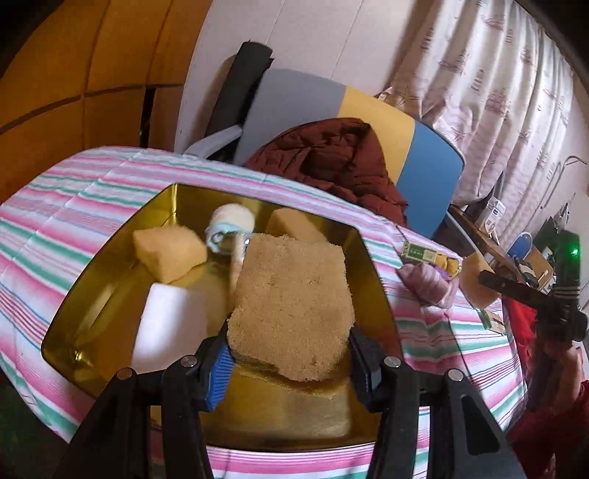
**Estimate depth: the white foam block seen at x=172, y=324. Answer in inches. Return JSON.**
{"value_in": 6.1}

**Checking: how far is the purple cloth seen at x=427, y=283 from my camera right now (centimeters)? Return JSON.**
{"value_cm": 30.7}

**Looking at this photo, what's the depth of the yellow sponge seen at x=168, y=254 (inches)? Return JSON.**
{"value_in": 7.6}

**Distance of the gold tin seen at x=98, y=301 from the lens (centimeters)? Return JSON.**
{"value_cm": 15.3}

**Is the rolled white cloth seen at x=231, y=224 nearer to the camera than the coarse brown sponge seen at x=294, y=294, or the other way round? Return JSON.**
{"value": "coarse brown sponge"}

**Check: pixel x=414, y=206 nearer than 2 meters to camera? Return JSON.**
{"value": true}

